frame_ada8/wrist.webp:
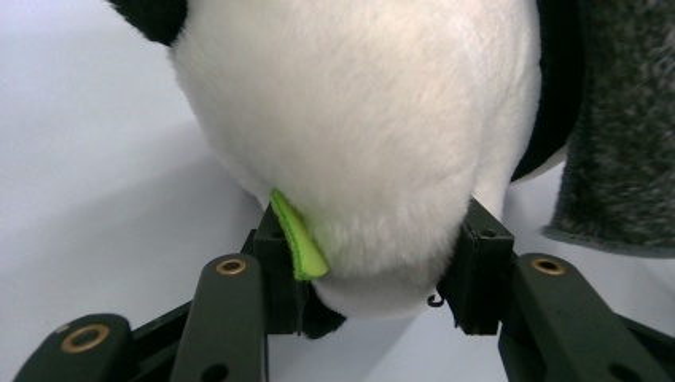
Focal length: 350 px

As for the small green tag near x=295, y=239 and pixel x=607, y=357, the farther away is the small green tag near x=295, y=239.
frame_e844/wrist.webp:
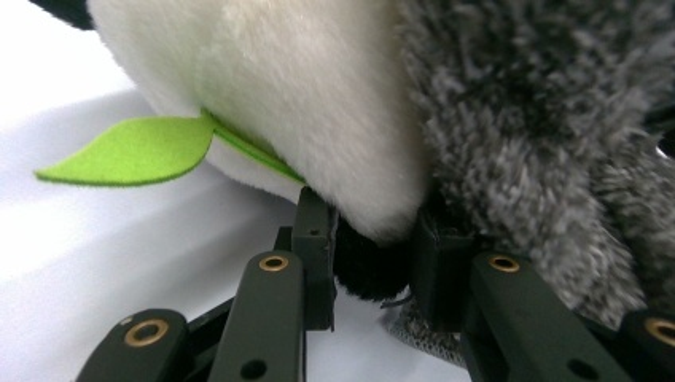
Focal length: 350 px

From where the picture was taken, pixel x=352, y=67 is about 0.089 m away.
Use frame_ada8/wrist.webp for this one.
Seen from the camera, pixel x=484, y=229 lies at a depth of 0.076 m.
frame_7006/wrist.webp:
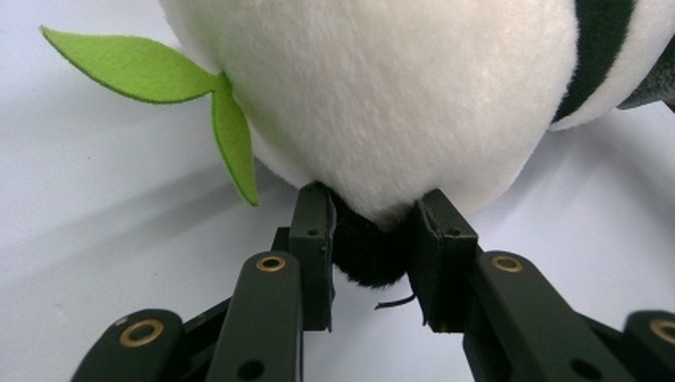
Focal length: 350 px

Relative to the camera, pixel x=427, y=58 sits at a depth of 0.095 m.
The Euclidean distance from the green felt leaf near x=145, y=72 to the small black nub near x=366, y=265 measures 0.071 m.
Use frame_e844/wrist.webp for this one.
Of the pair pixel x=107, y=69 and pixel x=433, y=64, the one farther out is pixel x=107, y=69.
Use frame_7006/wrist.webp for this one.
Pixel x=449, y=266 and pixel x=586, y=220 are 0.212 m apart.
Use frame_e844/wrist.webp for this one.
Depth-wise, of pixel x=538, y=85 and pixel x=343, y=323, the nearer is pixel x=538, y=85.
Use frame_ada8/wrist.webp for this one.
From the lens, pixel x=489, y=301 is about 0.077 m away.
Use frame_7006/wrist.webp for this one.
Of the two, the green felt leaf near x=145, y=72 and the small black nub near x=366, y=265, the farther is the small black nub.
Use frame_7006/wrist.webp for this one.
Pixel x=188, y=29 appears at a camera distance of 0.089 m.
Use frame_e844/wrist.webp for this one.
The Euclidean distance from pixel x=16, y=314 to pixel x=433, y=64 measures 0.136 m.
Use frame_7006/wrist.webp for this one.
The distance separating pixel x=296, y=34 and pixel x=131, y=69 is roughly 0.042 m.
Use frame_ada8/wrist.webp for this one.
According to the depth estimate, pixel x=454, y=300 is 0.083 m from the camera.
